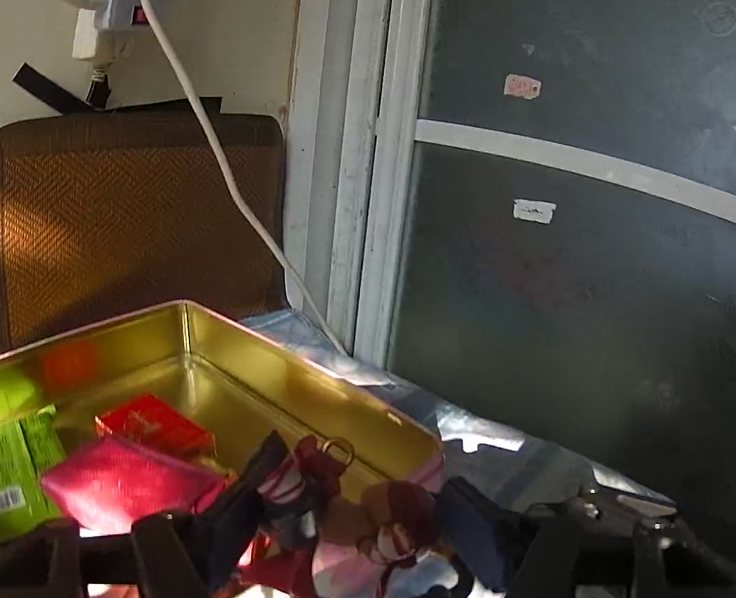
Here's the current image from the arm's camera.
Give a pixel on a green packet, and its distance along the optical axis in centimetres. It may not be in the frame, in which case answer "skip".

x=12, y=475, 26.7 cm

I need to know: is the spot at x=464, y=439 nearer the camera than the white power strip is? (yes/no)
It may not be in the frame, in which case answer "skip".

no

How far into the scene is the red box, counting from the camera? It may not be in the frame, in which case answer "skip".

around 34.6 cm

